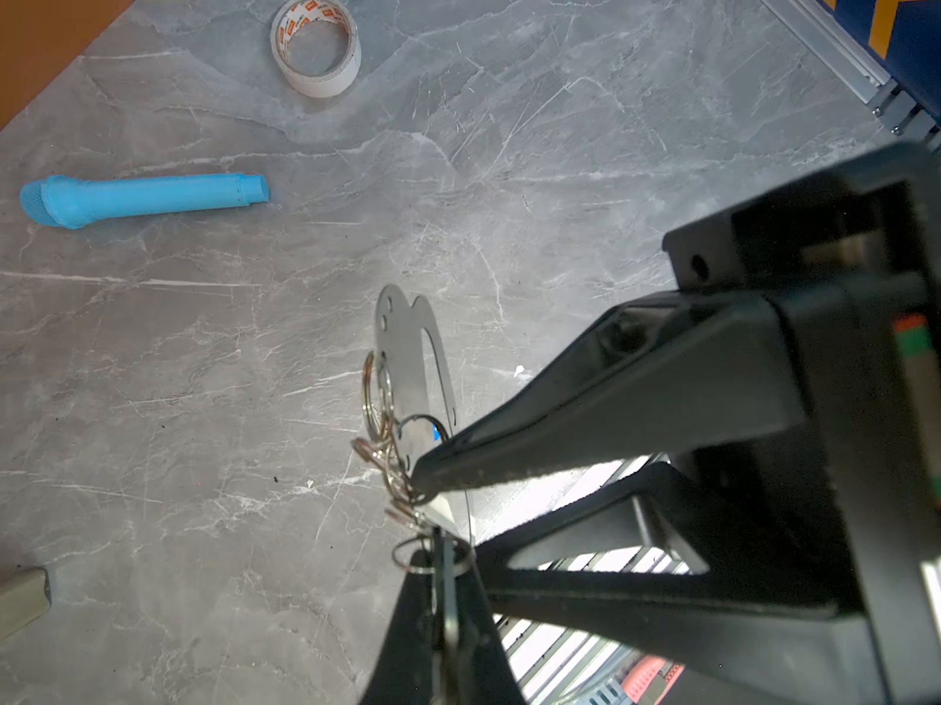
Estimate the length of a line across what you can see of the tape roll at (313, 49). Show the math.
Real size ≈ 9.6 cm
Opposite edges: (272, 49), (360, 49)
Size in pixels = 360 - 272 = 88 px
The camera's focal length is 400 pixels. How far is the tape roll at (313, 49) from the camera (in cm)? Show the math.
Depth = focal length × real size / size in pixels = 400 × 9.6 / 88 = 43.6 cm
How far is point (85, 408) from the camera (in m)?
0.425
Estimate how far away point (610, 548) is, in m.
0.119
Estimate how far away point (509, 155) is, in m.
0.435
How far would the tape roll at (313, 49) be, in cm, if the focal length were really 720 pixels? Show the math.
Depth = focal length × real size / size in pixels = 720 × 9.6 / 88 = 78.5 cm
